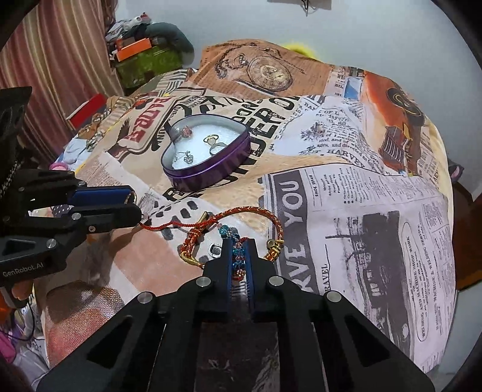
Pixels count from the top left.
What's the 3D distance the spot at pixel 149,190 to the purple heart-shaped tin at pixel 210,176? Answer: 7.8 cm
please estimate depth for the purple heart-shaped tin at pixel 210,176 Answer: 19.0 cm
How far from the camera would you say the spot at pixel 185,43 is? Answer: 110.9 cm
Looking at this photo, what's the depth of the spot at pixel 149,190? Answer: 20.3 cm
